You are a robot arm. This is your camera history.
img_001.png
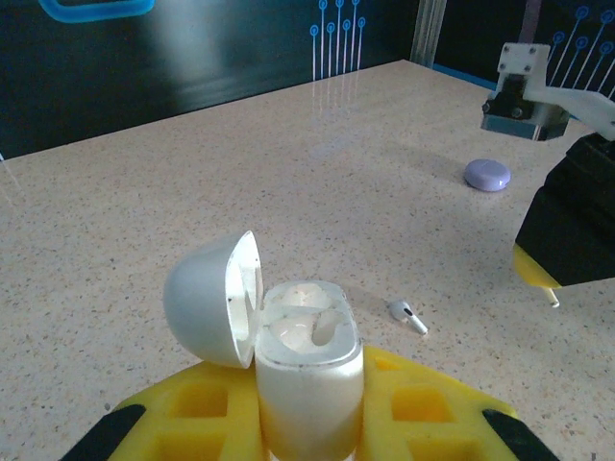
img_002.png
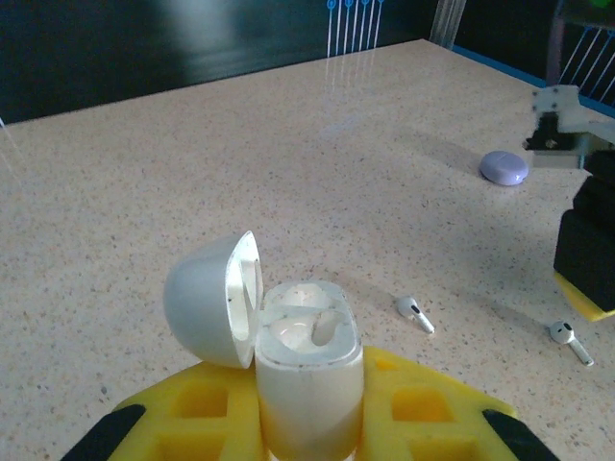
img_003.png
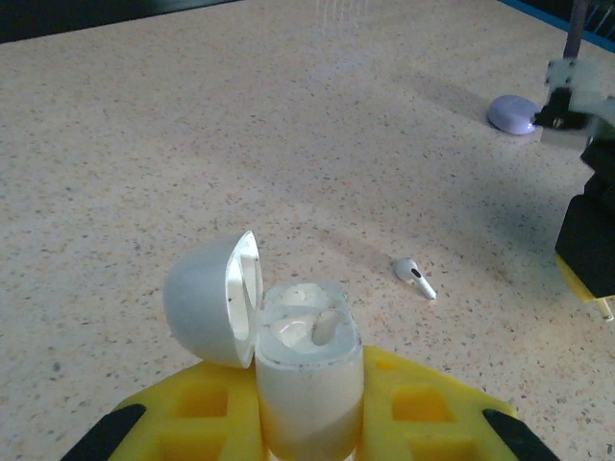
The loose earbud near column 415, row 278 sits 243 mm from the camera.
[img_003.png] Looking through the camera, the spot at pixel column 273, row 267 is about 255 mm away.
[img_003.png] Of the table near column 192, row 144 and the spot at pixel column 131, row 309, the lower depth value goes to the spot at pixel column 131, row 309.
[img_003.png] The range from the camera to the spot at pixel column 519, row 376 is 219 mm.
